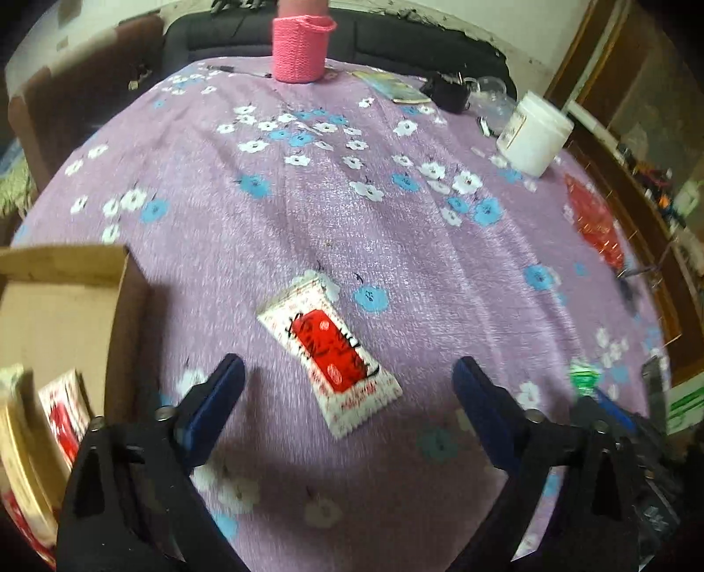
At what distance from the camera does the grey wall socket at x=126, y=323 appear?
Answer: I don't see any grey wall socket in this image.
Do you have the purple flowered tablecloth in sight? (Y/N)
Answer: Y
Tell me the distance between the camera and point x=291, y=493.
Answer: Maybe 3.9 inches.
At what distance from the camera does the red label at x=331, y=347 appear?
Answer: Maybe 4.8 inches.
